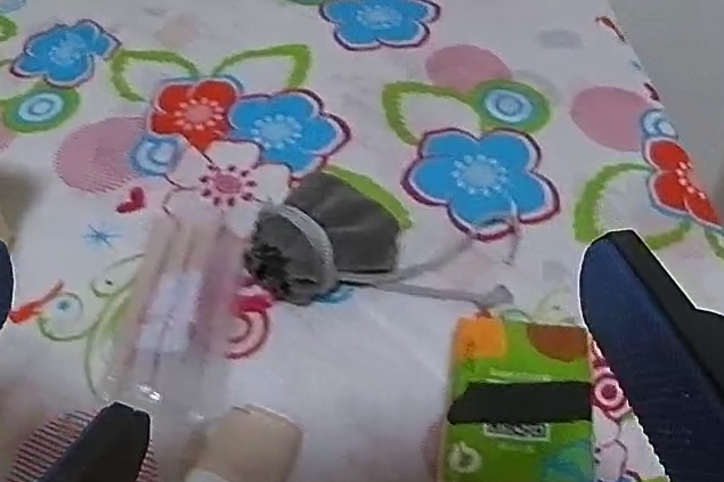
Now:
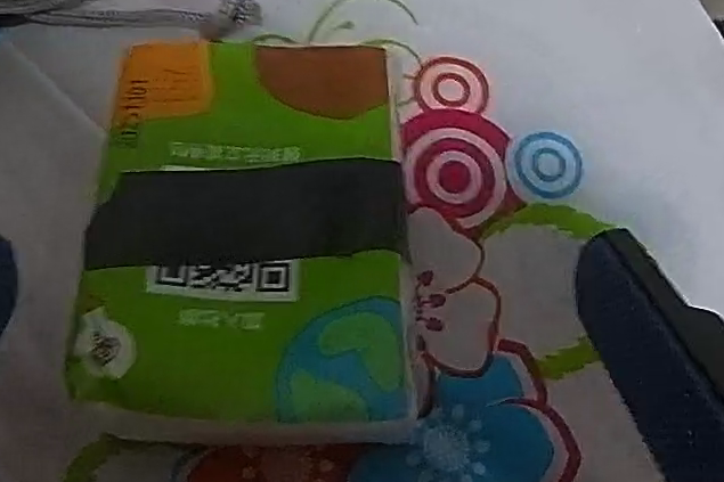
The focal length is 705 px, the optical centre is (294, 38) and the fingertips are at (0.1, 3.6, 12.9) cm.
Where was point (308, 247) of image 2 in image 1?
[554, 418]
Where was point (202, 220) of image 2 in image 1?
[509, 404]
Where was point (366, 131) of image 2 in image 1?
[577, 368]
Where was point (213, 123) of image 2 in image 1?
[509, 361]
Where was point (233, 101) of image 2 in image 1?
[517, 351]
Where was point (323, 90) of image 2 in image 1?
[557, 347]
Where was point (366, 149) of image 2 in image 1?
[578, 376]
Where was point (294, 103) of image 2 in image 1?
[546, 353]
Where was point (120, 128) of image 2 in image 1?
[463, 360]
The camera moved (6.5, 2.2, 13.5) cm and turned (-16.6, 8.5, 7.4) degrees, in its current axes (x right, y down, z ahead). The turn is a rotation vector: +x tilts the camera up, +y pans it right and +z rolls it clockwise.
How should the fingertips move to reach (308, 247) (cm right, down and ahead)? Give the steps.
Same point in image 1: (554, 418)
Lens distortion: too large to triangulate
Estimated depth ≈ 10.6 cm
Right of the camera ≈ 0.2 cm
Down from the camera ≈ 3.3 cm
Offset = (right, down, depth) − fingertips = (0.2, 3.3, 10.6) − (0.1, 3.6, 12.9) = (0.1, -0.3, -2.3) cm
Would the fingertips close on that exact spot? yes
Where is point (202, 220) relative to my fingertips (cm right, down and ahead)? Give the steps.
Same point in image 1: (509, 404)
Lens distortion: too large to triangulate
Estimated depth ≈ 11.0 cm
Right of the camera = (x − centre x) × depth ÷ focal length = (202 − 294) × 11.0 ÷ 705 = -1.4 cm
Down from the camera = (y − centre y) × depth ÷ focal length = (220 − 38) × 11.0 ÷ 705 = 2.8 cm
Offset = (right, down, depth) − fingertips = (-1.4, 2.8, 11.0) − (0.1, 3.6, 12.9) = (-1.5, -0.8, -1.9) cm
Would the fingertips close on that exact spot? maybe
